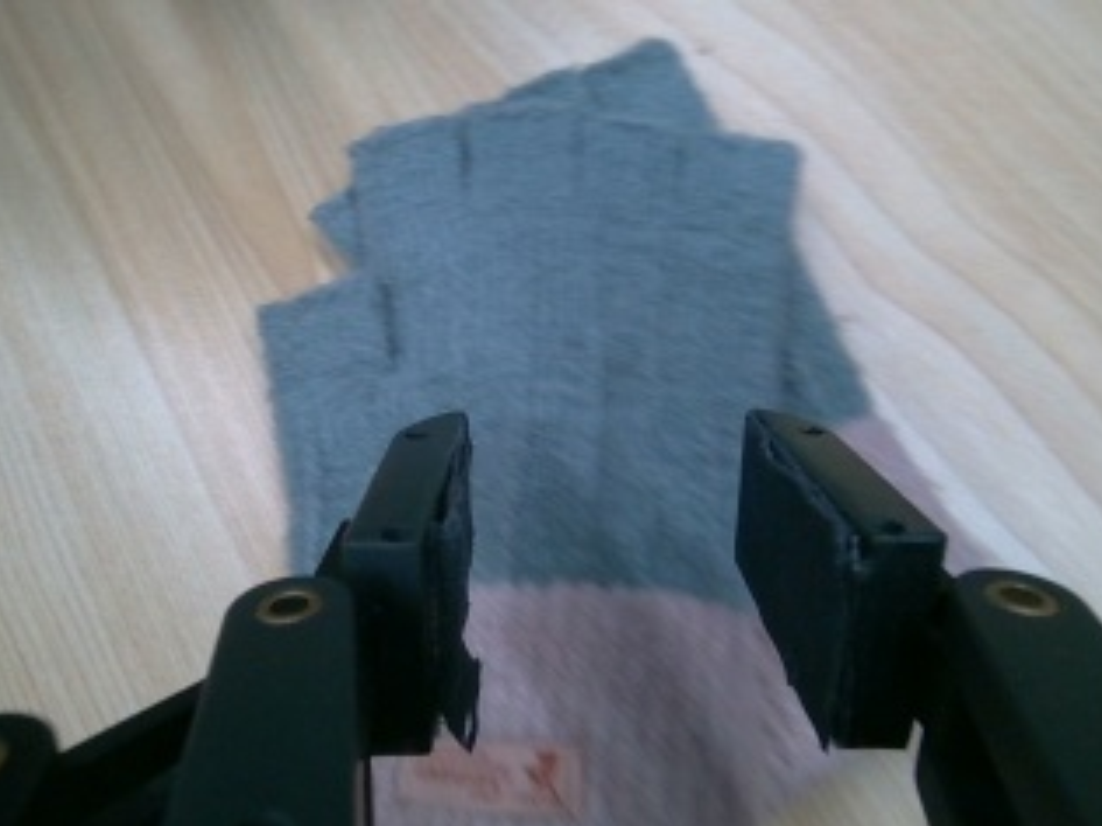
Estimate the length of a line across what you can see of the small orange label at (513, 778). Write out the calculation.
Real size ≈ 3.5 cm
Edges: (400, 778), (582, 778)
Apparent size = 582 − 400 = 182 px
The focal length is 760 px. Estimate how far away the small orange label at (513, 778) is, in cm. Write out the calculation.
Depth = focal length × real size / apparent size = 760 × 3.5 / 182 = 14.6 cm
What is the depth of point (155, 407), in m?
0.170
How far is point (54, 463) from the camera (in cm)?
16.8
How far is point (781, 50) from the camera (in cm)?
18.4
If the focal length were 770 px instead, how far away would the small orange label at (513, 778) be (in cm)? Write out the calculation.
Depth = focal length × real size / apparent size = 770 × 3.5 / 182 = 14.8 cm
